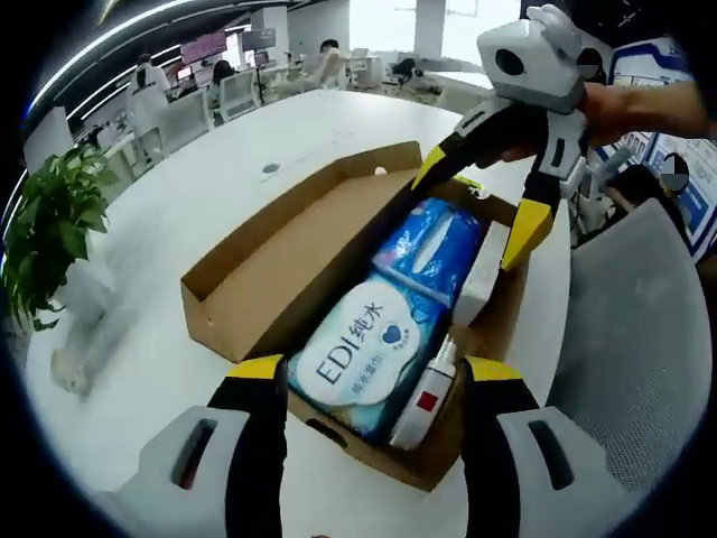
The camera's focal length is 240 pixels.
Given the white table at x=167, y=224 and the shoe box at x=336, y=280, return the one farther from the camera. The white table is further away.
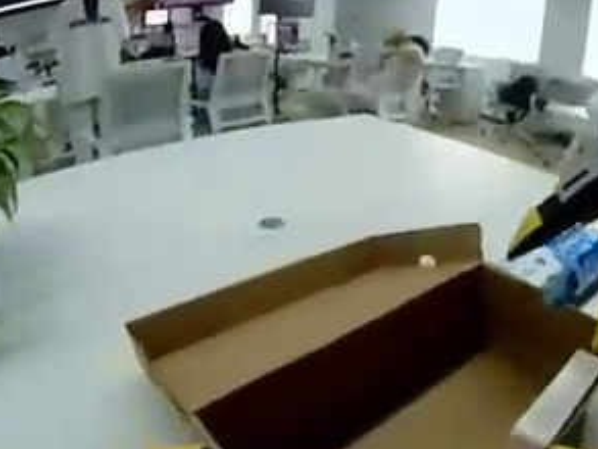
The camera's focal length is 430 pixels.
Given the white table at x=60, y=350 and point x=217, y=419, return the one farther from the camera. The white table at x=60, y=350 is further away.
